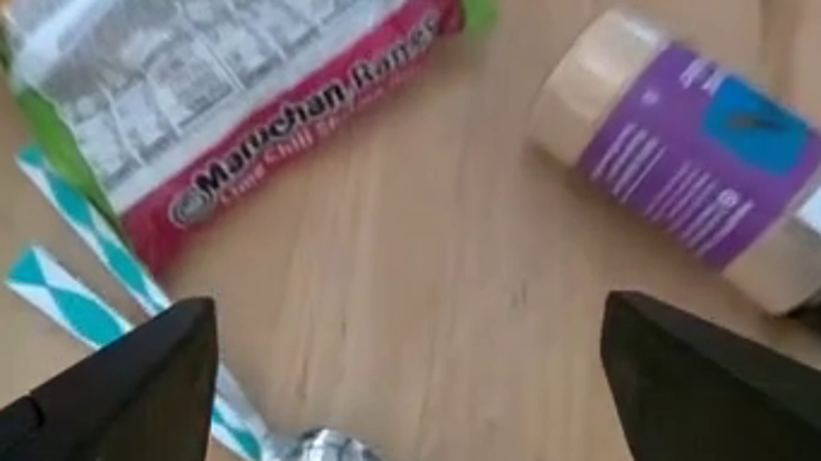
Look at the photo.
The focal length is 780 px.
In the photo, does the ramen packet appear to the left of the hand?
Yes

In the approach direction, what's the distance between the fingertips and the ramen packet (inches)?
5.2 in

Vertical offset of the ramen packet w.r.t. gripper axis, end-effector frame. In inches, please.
0.8 in up

